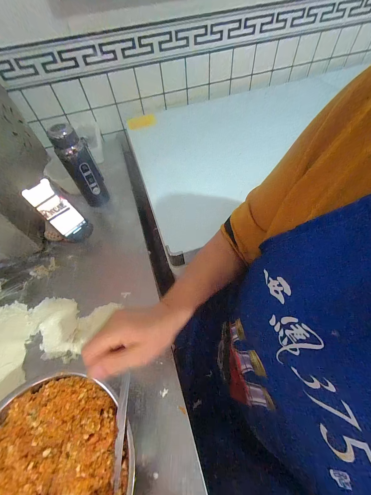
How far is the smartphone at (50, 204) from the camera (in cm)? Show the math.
Opposite edges: (34, 186), (82, 236)
Actual span across the view ≈ 17.1 cm
Span in pixels = √((82 - 34)² + (236 - 186)²) = 69 px
Focal length ≈ 200 px
Depth = focal length · actual span / span in pixels = 200 · 17.1 / 69 = 49.6 cm
